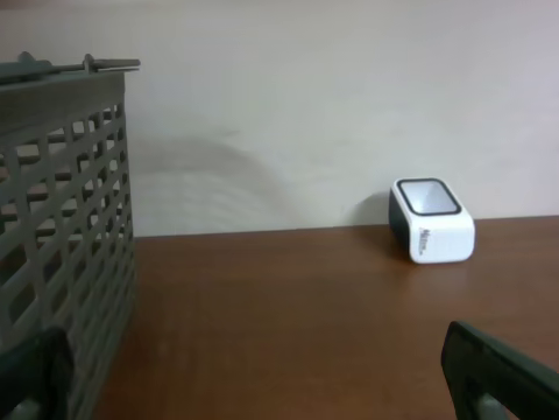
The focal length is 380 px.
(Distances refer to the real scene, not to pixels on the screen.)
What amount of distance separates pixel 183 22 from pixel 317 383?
492mm

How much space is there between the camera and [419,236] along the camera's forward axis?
0.53 meters

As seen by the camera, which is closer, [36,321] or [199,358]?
[36,321]

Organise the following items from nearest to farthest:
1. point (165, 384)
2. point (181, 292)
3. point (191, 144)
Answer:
1. point (165, 384)
2. point (181, 292)
3. point (191, 144)

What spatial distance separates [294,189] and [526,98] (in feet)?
1.29

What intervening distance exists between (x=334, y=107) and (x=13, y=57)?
483 millimetres

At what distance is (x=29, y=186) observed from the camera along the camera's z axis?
0.19 m

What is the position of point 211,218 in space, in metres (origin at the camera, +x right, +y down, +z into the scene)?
(-0.118, 0.015, 0.645)

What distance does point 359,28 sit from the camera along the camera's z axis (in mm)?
550

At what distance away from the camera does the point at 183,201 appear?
24.83 inches

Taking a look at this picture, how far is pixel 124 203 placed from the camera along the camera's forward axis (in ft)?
1.17

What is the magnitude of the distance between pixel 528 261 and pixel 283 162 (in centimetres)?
37.8

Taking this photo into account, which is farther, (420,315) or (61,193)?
(420,315)

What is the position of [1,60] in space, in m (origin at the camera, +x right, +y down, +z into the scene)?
(-0.407, -0.220, 0.529)

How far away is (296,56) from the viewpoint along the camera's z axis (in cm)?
55.8

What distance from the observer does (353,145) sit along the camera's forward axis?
62.0cm

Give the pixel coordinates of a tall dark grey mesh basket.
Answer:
[2, 233]

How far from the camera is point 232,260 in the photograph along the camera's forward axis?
56.5 cm
